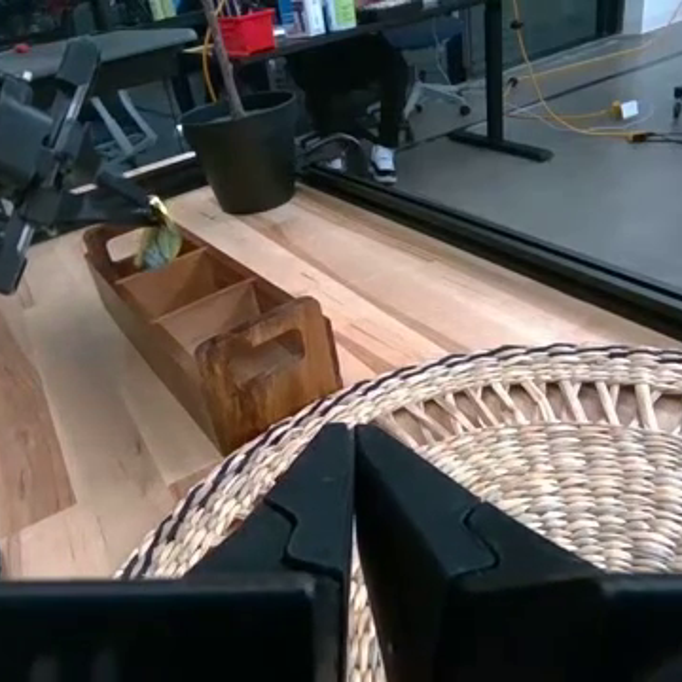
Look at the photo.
TCP lateral offset to the wicker tray at <631, 455>: 13 centimeters to the right
the wicker tray at <631, 455> approach depth from the jaw tips: 14 centimeters
EE vertical move in image to aim at the wicker tray at <631, 455>: Down
